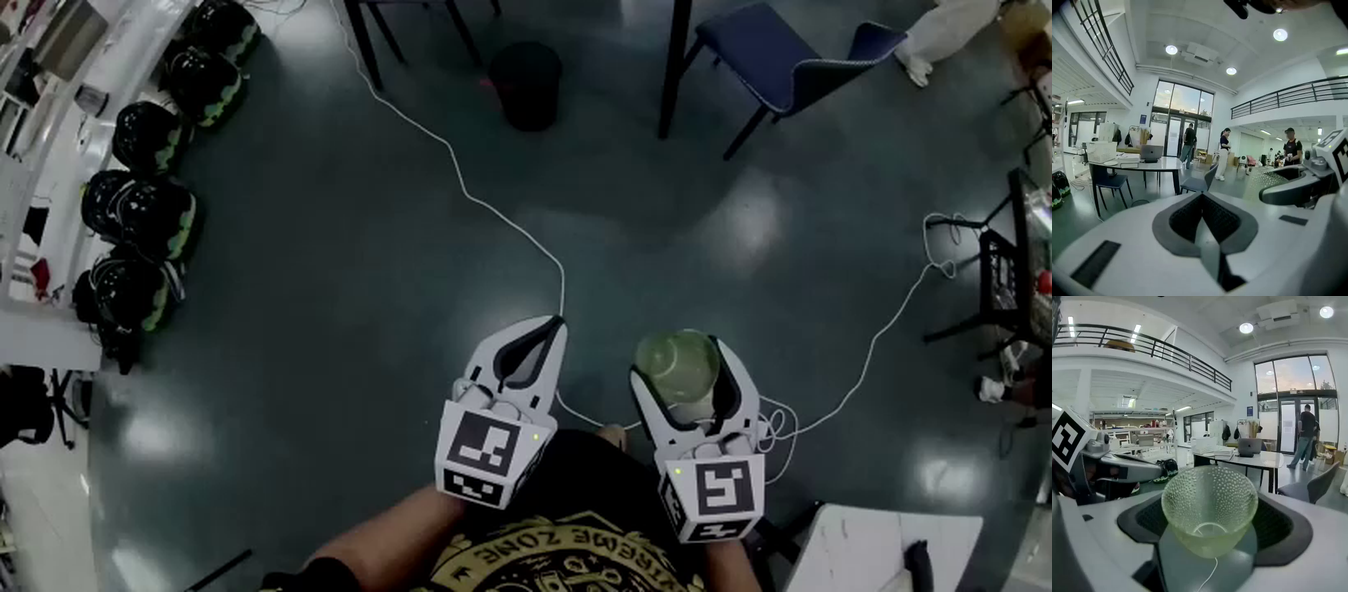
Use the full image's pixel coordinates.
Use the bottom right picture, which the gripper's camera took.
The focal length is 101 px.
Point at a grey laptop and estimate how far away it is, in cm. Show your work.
Position in the image: (1248, 447)
Edge pixels: (1238, 446), (1261, 446)
Apparent size = 1261 - 1238 = 23 px
Real size ~ 30.1 cm
Depth = focal length * real size / apparent size = 101 * 30.1 / 23 = 132.2 cm
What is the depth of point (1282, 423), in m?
3.85
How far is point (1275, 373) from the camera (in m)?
3.62
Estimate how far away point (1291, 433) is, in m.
3.64
